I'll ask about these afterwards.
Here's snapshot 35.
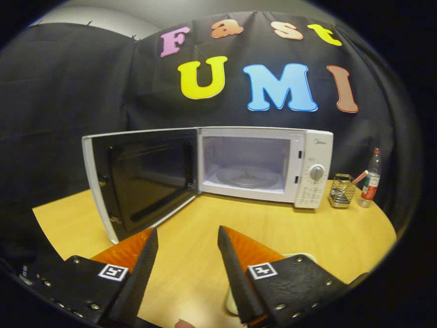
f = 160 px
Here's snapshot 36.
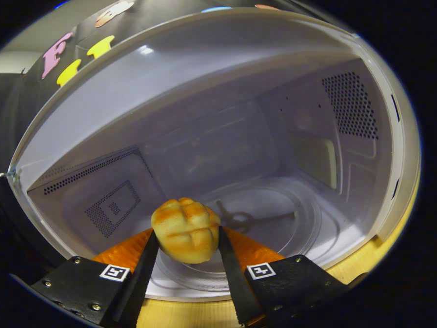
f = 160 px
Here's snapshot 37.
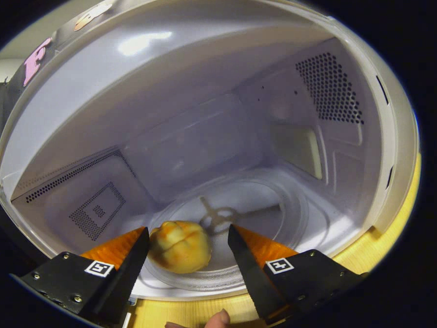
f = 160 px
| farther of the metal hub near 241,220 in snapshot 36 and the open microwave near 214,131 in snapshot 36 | The open microwave. |
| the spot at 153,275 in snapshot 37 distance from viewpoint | 13 cm. |
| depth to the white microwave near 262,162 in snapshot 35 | 64 cm. |
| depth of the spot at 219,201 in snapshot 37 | 22 cm. |
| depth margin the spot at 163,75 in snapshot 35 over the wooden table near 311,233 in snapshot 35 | 55 cm. |
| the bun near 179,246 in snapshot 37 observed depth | 11 cm. |
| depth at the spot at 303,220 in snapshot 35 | 36 cm. |
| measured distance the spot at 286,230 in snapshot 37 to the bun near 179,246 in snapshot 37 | 10 cm. |
